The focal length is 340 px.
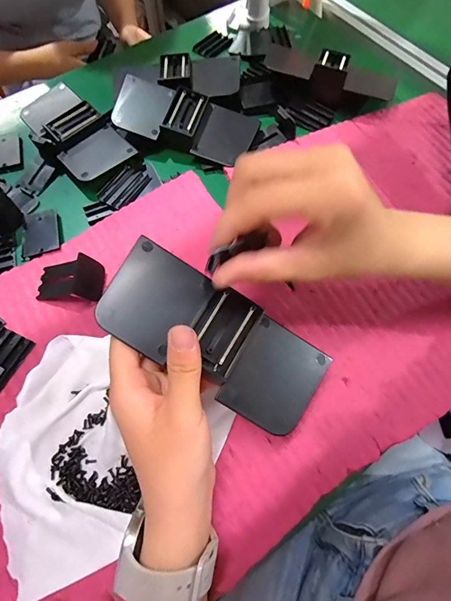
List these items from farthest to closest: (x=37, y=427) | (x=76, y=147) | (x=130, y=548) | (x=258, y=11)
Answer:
(x=258, y=11), (x=76, y=147), (x=37, y=427), (x=130, y=548)

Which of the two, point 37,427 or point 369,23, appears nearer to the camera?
point 37,427

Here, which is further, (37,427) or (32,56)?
(32,56)

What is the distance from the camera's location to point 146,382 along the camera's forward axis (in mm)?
216

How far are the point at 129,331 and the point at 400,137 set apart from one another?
1.284 feet

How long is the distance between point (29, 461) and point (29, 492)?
2.1 cm

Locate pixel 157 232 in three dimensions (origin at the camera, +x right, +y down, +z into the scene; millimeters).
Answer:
(-70, -70, 352)

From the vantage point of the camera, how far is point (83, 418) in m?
0.278

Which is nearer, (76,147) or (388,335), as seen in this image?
(388,335)

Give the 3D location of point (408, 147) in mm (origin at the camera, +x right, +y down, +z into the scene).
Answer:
(213, -178, 401)

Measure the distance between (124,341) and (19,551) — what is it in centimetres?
16.9

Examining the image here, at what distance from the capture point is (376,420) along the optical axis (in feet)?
0.910

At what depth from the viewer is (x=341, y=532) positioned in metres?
0.359

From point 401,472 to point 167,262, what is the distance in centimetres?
40.8

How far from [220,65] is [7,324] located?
1.301 ft

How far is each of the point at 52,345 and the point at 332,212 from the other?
0.843 feet

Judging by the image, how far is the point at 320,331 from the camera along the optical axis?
310 mm

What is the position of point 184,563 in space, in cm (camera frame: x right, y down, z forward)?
(-2.3, 14.7, 19.2)

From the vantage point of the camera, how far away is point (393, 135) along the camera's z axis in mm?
411

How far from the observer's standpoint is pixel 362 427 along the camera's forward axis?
27.5 centimetres

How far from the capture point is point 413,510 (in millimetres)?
367

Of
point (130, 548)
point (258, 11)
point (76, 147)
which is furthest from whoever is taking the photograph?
point (258, 11)

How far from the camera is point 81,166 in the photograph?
0.373 meters
